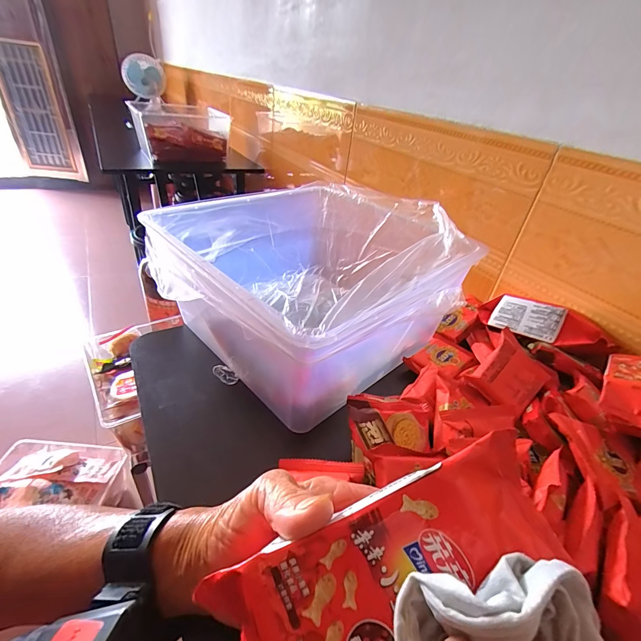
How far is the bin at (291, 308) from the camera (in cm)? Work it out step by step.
Opposite edges: (145, 253), (486, 253)
True span ≈ 43.6 cm
Span in pixels = 486 − 145 = 341 px
Focal length ≈ 350 px
Depth = focal length × true span ÷ span in pixels = 350 × 43.6 ÷ 341 = 44.8 cm
